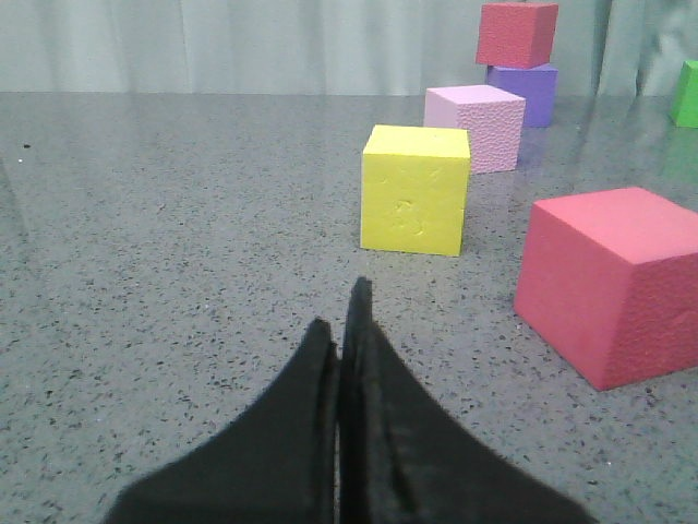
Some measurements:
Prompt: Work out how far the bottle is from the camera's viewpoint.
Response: No bottle in view, so I can't say.

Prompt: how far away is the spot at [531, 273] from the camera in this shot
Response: It's 0.249 metres away.

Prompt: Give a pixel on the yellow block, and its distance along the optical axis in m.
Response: [416, 189], 0.303 metres

